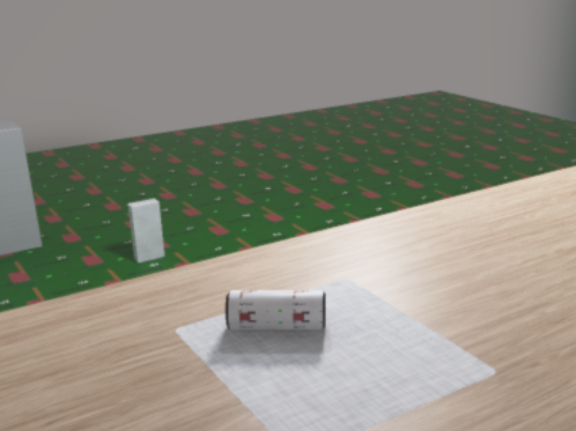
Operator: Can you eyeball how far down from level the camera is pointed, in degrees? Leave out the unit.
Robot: 21
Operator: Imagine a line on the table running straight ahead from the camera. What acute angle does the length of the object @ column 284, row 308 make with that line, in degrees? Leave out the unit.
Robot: 87
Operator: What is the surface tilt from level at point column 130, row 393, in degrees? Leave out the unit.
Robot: 0
